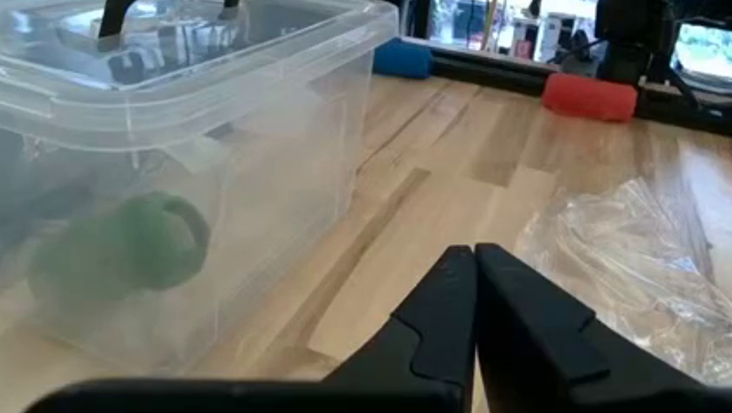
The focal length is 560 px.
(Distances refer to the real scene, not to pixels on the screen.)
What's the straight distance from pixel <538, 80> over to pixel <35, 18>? about 611 millimeters
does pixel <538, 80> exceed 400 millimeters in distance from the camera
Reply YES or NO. YES
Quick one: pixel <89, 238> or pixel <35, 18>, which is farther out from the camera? pixel <35, 18>
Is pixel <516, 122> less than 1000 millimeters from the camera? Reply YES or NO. YES
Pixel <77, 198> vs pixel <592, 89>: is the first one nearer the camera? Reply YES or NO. YES
